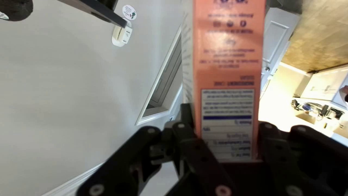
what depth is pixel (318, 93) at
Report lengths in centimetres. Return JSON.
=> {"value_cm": 446.5}
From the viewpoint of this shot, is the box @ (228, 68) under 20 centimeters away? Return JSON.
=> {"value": true}
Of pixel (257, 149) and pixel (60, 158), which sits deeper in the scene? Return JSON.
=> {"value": "pixel (60, 158)"}
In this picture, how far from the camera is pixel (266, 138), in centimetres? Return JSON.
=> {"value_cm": 10.8}
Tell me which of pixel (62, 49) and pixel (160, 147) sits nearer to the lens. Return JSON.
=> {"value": "pixel (160, 147)"}
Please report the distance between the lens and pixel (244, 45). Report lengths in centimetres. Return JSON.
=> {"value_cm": 11.1}
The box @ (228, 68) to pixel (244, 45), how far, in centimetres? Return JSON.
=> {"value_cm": 1.5}
